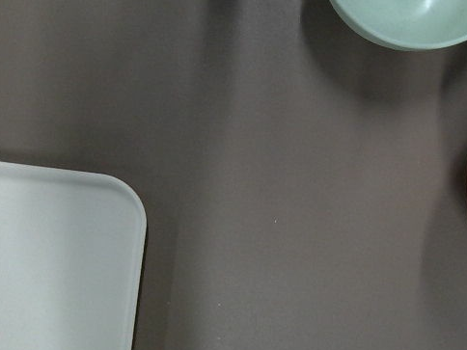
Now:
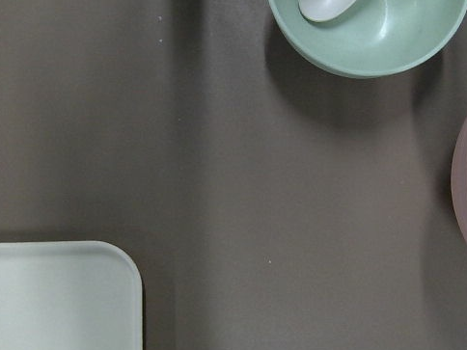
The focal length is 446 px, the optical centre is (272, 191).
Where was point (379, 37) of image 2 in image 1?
[420, 10]
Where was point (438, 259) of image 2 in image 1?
[440, 243]
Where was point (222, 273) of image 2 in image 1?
[226, 225]
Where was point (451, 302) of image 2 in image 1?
[445, 286]
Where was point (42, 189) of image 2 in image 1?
[58, 115]
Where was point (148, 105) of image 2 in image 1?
[175, 45]
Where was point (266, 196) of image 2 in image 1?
[281, 155]
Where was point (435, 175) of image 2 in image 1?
[452, 160]
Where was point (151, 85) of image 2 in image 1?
[181, 25]
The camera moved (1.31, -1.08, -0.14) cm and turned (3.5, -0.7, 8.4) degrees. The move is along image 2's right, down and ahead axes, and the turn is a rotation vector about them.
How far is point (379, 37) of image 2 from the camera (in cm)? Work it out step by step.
Same point in image 1: (420, 10)
Lens distortion: small
Corrected for the turn = (420, 10) rotated by (-3.5, 0.7, -8.4) degrees = (397, 21)
Disparity in x = 397 - 379 = 18 px
Pixels from centre = 397 - 272 = 125 px
Depth = (focal length * move right - pixels from centre * move ahead) / disparity = (446 * 1.31 - 125 * (-0.14)) / 18 = (584.26 - (-17.5)) / 18 = 601.76 / 18 = 33.4 cm
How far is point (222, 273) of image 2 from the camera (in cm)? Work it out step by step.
Same point in image 1: (226, 225)
Lens distortion: small
Corrected for the turn = (226, 225) rotated by (-3.5, 0.7, -8.4) degrees = (239, 258)
Disparity in x = 239 - 222 = 17 px
Pixels from centre = 239 - 272 = -33 px
Depth = (focal length * move right - pixels from centre * move ahead) / disparity = (446 * 1.31 - (-33) * (-0.14)) / 17 = (584.26 - 4.62) / 17 = 579.64 / 17 = 34.1 cm
